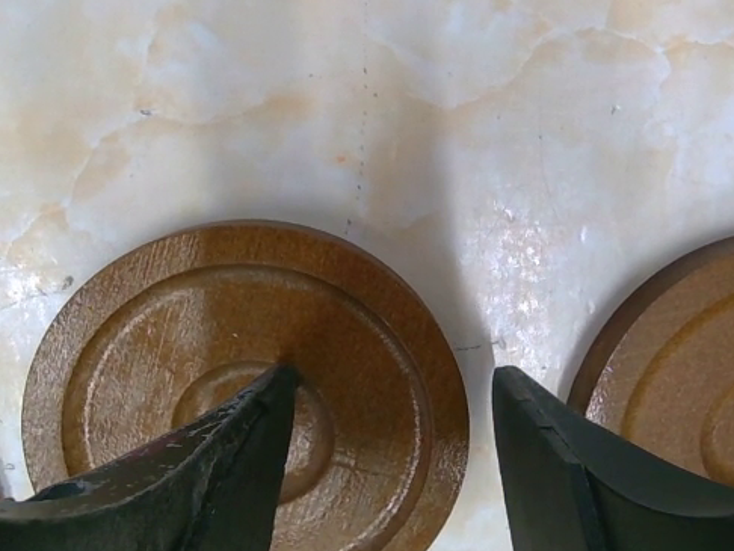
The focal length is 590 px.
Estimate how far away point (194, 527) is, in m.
0.077
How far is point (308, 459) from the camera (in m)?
0.153
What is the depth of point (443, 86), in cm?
14.2
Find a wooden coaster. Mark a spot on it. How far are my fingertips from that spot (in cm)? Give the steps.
Where the fingertips would meet: pixel (392, 375), depth ≈ 14.9 cm
Wooden coaster: pixel (207, 305), depth ≈ 14.3 cm
Forward = object depth - fingertip depth = 14.3 - 14.9 = -0.6 cm
Right of the fingertips ≈ -4.5 cm
Down from the fingertips ≈ -1.7 cm
Total distance = √(forward² + right² + down²) = √((-0.6)² + (-4.5)² + (-1.7)²) = 4.8 cm
